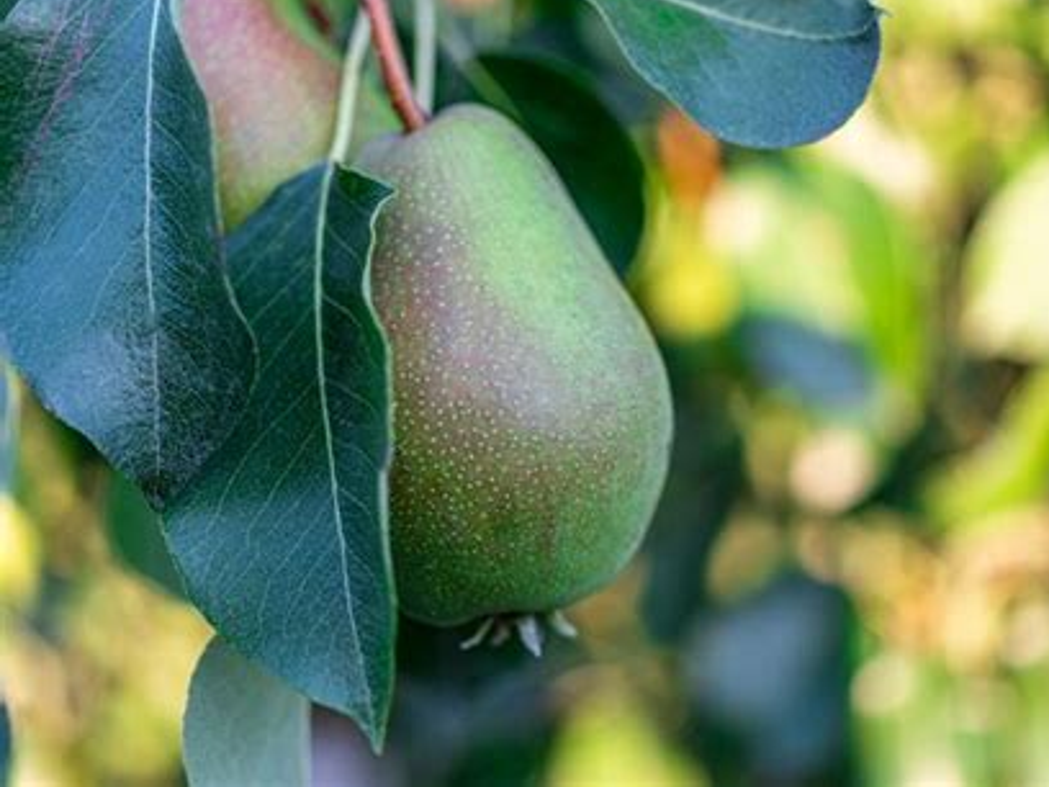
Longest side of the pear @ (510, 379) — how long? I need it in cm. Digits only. 8.7
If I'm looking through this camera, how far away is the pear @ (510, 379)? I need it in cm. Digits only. 52.4
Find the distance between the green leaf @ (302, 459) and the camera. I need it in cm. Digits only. 50.7
